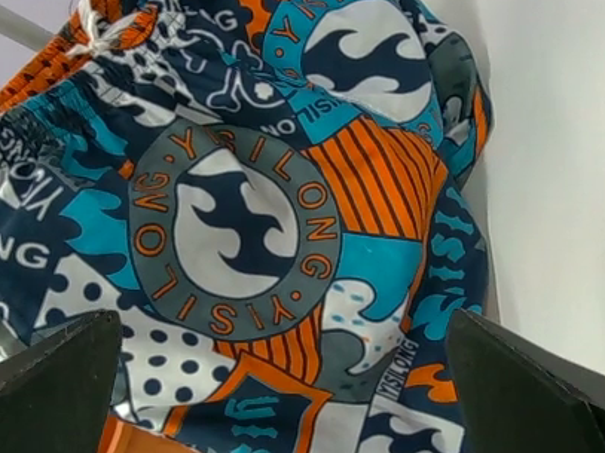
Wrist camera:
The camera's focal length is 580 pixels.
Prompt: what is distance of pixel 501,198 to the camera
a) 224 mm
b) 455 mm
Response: b) 455 mm

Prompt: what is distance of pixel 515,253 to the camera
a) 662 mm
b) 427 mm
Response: b) 427 mm

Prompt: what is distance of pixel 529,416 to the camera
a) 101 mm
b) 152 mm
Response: a) 101 mm

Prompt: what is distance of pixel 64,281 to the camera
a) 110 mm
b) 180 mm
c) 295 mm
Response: c) 295 mm

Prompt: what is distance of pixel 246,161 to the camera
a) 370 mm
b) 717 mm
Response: a) 370 mm

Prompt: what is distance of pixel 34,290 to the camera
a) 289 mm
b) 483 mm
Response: a) 289 mm

